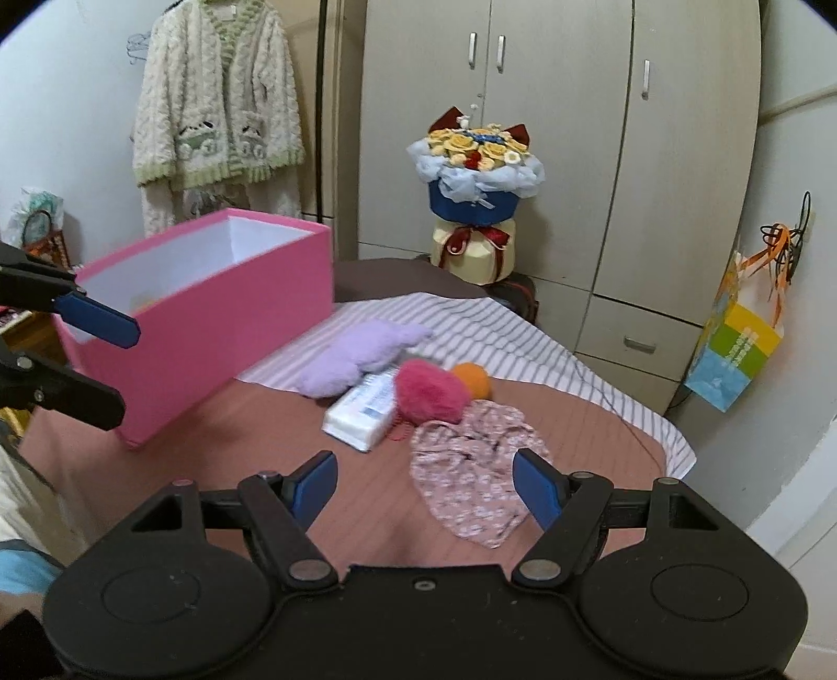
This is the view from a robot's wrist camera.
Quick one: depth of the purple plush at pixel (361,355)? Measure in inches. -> 12.4 inches.
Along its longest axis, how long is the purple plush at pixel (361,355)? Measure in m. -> 0.108 meters.
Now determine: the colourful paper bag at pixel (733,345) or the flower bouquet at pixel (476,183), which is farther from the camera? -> The flower bouquet.
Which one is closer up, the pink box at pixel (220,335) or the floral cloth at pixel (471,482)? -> The floral cloth.
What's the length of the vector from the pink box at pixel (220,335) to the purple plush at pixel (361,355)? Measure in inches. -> 5.1 inches.
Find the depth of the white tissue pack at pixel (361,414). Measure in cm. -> 28.9 centimeters.
